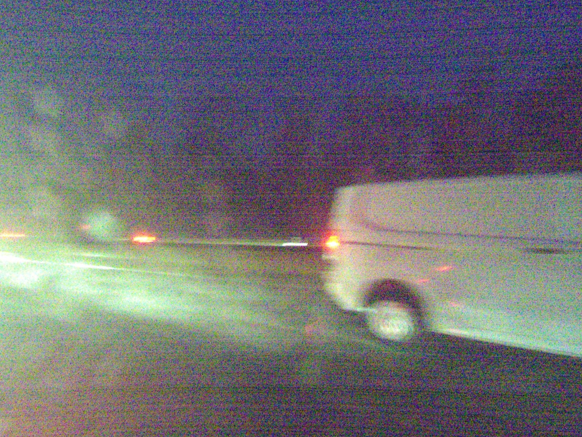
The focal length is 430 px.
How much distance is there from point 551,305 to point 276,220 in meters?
3.28

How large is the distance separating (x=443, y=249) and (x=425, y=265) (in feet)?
0.85

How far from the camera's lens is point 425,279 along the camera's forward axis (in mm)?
4891

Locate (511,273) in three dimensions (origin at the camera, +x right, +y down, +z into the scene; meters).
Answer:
(2.14, 0.52, 4.45)

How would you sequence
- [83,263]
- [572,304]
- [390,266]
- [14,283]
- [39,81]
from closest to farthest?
[39,81] < [572,304] < [390,266] < [14,283] < [83,263]

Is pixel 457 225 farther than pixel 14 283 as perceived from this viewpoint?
No

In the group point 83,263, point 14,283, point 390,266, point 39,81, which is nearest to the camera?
point 39,81

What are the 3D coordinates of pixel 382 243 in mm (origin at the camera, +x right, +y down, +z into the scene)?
(1064, 279, 5155)

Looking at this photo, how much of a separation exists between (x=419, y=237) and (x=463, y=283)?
0.64m

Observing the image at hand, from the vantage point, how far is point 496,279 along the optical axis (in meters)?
4.51

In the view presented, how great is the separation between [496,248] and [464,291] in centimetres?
53

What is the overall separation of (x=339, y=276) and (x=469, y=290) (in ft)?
4.75

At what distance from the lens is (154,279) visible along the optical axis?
36.7ft

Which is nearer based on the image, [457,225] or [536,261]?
[536,261]

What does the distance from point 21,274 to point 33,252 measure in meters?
5.86

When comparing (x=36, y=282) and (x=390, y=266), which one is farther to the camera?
(x=36, y=282)

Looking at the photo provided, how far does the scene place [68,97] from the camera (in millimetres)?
1453

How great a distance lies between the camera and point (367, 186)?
214 inches

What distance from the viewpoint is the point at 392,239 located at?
511 centimetres

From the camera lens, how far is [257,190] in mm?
6388

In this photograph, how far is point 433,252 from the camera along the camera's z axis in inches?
191

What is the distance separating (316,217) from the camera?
576cm

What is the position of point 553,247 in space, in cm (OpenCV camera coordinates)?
(253, 27, 447)
